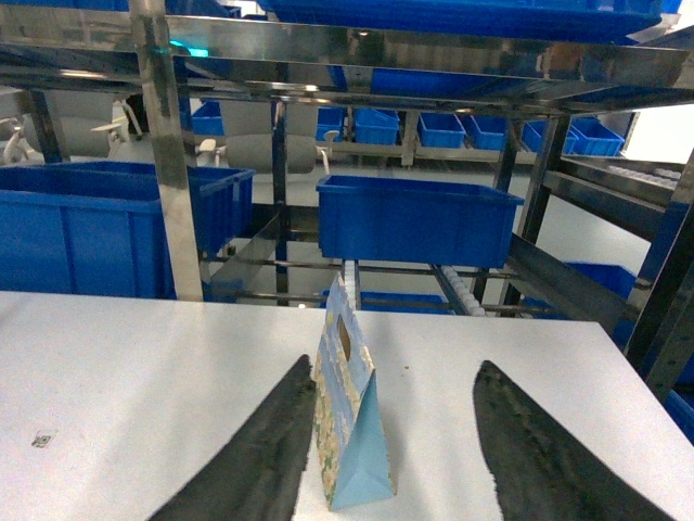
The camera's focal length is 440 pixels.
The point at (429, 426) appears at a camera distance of 430 mm.
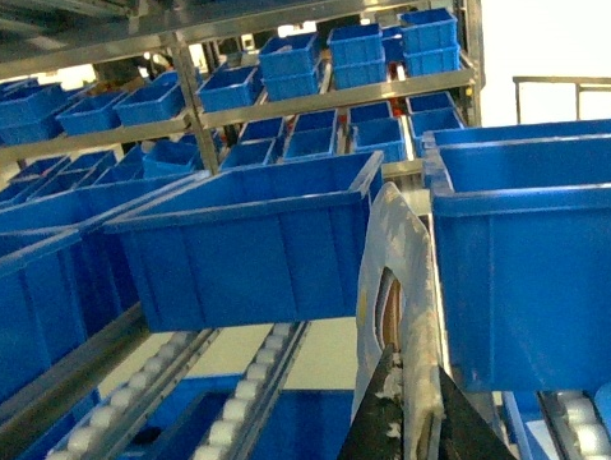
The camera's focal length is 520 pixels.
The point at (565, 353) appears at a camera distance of 384 mm.
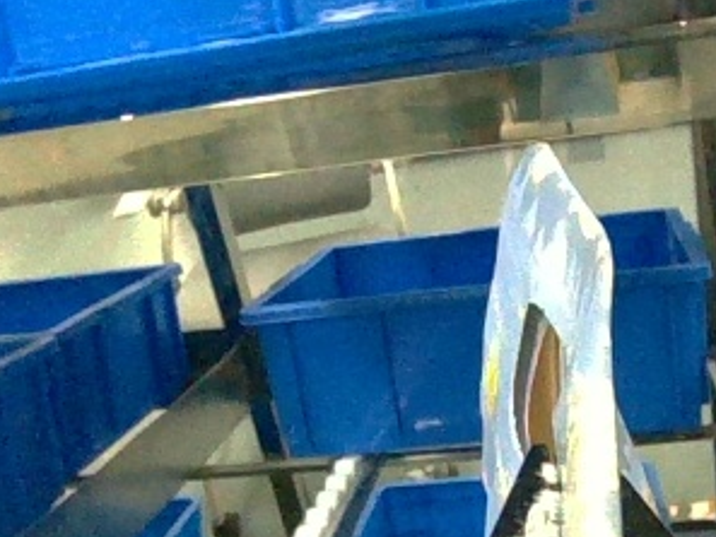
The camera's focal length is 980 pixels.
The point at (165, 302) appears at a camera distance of 1322 mm.
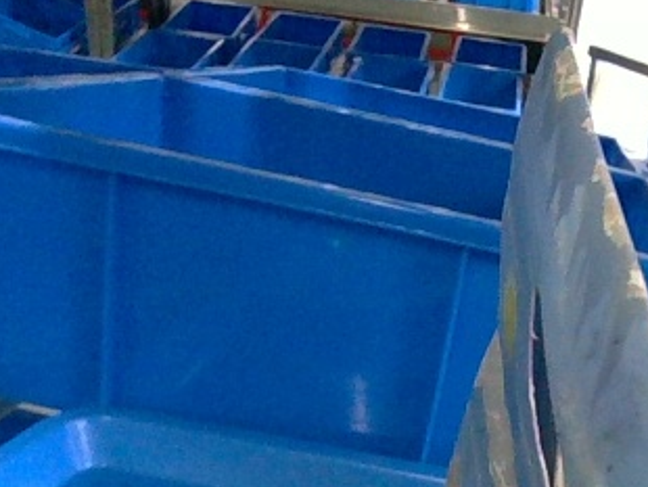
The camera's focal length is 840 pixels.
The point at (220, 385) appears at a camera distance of 473 mm.
